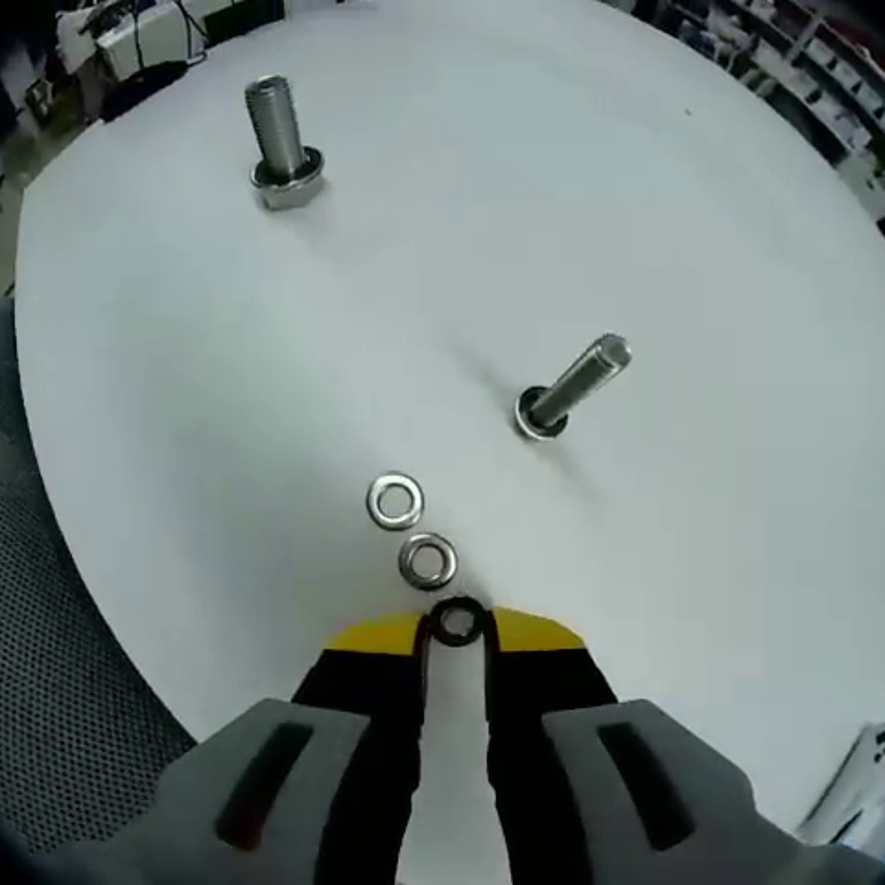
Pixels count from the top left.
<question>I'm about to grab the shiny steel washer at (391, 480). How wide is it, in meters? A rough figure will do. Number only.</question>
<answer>0.02</answer>
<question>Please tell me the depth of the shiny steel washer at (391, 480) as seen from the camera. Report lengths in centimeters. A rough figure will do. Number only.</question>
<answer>13</answer>
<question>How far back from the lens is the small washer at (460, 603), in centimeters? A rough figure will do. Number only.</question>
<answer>12</answer>
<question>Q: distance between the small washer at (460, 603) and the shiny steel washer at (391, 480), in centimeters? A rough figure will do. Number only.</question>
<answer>5</answer>
